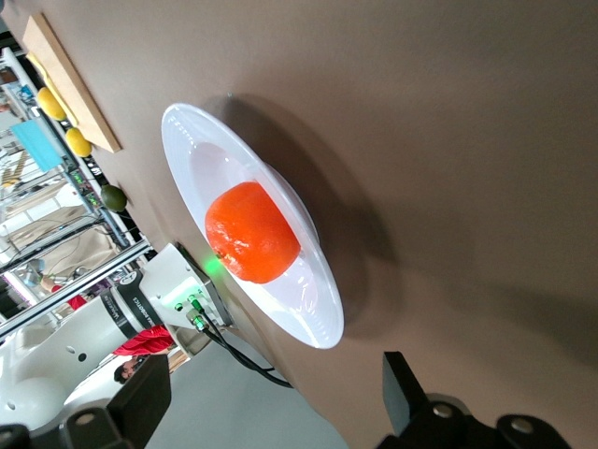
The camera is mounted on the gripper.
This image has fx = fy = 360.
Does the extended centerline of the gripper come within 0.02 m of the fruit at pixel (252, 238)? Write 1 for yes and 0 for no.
0
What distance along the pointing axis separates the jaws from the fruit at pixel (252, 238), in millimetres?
82 mm
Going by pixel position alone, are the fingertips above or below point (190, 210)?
below
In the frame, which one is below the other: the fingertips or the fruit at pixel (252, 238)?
the fingertips
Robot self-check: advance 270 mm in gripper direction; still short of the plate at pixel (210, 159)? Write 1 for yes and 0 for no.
0
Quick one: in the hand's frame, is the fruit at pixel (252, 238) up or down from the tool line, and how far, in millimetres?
up 43 mm
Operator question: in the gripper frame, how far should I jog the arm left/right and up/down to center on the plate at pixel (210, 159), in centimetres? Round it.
left 6 cm and up 10 cm
